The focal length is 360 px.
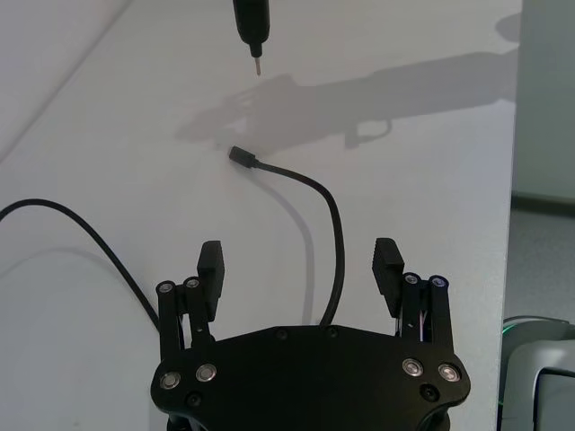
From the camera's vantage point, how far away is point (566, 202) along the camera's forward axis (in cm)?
119.6

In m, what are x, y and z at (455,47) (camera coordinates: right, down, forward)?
(0.171, -0.172, 0.354)

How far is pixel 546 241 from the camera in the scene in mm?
1201

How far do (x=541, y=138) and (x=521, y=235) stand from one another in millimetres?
396

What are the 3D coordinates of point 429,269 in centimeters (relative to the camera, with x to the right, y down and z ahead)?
(9.8, 3.6, 24.0)

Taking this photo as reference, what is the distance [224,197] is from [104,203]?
126 mm

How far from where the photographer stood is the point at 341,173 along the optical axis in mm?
298

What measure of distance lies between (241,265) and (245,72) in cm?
24.5

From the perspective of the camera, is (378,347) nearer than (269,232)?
Yes

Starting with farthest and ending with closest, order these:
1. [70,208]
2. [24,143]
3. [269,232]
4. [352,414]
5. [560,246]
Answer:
1. [560,246]
2. [24,143]
3. [70,208]
4. [269,232]
5. [352,414]

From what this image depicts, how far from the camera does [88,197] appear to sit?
0.35 meters

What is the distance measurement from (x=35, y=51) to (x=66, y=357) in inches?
16.54

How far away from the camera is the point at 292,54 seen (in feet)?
1.33

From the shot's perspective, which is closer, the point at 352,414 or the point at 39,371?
the point at 352,414

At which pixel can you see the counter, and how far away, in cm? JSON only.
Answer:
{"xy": [423, 206], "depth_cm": 26.7}

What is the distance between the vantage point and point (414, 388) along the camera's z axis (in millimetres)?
93

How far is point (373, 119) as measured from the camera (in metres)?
0.32

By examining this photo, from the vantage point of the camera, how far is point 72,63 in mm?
516

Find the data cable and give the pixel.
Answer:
(338, 232)
